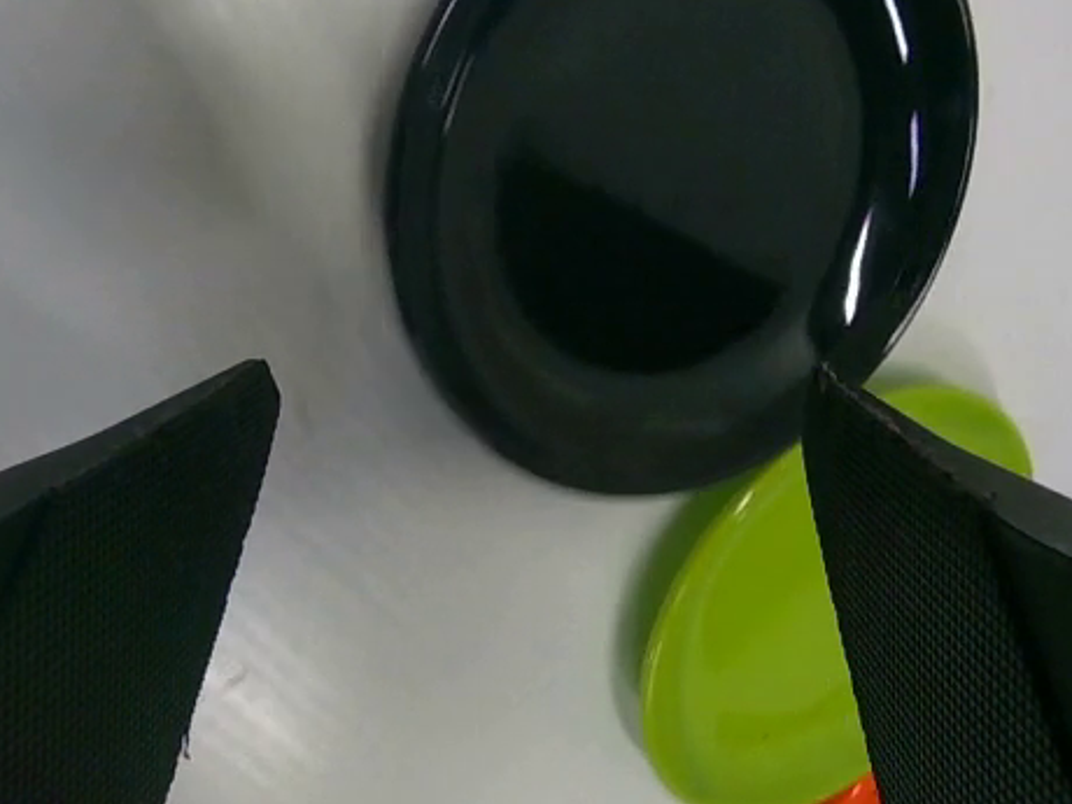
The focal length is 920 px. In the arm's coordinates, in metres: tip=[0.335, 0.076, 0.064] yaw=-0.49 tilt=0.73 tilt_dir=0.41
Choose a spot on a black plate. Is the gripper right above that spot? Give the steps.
Black plate: pixel (690, 106)
Where the gripper would land: (440, 302)
Gap right in the image ≈ 0.061 m
Gap up in the image ≈ 0.034 m
Image right, in the arm's axes = (cos(yaw), sin(yaw)) = (cos(-0.49), sin(-0.49)) = (0.882, -0.471)
Image up, in the arm's axes = (-sin(yaw), cos(yaw)) = (0.471, 0.882)
Move = gap right · image right + gap up · image up = 0.061 · (0.882, -0.471) + 0.034 · (0.471, 0.882) = (0.070, 0.001) m
Goal = tip + move = (0.335, 0.076) + (0.070, 0.001) = (0.405, 0.077) m
Distance to move = √(0.070² + 0.001²) = 0.070 m
Lined up (within 0.02 m)? 0.070 ≥ 0.02, so no
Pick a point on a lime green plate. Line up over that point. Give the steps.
Lime green plate: pixel (751, 732)
Where the gripper would land: (440, 302)
Gap right in the image ≈ 0.098 m
Gap up in the image ≈ -0.163 m
Image right, in the arm's axes = (cos(yaw), sin(yaw)) = (cos(-0.49), sin(-0.49)) = (0.882, -0.471)
Image up, in the arm's axes = (-sin(yaw), cos(yaw)) = (0.471, 0.882)
Move = gap right · image right + gap up · image up = 0.098 · (0.882, -0.471) + (-0.163) · (0.471, 0.882) = (0.010, -0.190) m
Goal = tip + move = (0.335, 0.076) + (0.010, -0.190) = (0.345, -0.114) m
Distance to move = √(0.010² + (-0.190)²) = 0.190 m
Already lined up (within 0.02 m)? 0.190 ≥ 0.02, so no
